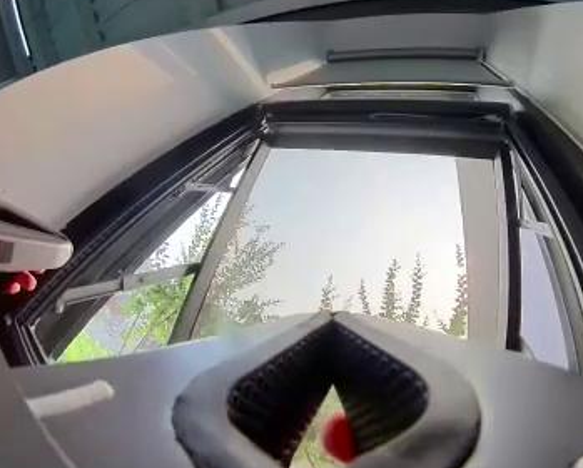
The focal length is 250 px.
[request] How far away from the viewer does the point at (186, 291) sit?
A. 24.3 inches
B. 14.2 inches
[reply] A. 24.3 inches
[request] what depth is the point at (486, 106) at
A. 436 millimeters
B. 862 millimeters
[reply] A. 436 millimeters
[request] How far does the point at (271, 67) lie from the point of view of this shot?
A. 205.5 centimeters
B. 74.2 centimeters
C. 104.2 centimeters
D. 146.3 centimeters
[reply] B. 74.2 centimeters
